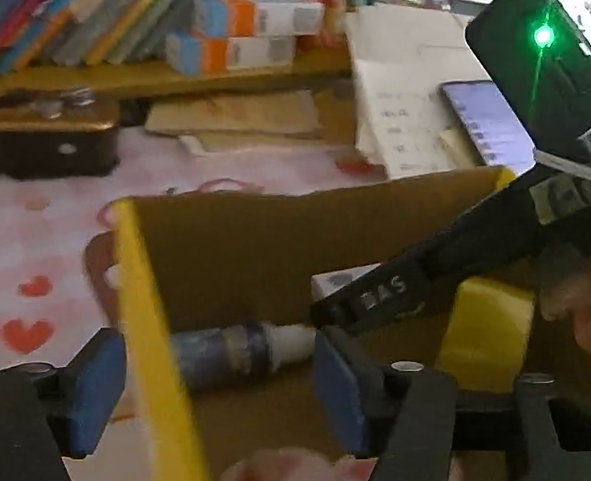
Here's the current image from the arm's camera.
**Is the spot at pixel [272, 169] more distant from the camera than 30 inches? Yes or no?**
No

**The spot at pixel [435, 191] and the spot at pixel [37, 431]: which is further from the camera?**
spot at pixel [435, 191]

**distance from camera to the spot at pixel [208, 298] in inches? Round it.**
13

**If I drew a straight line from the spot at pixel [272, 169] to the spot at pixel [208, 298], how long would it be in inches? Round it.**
10

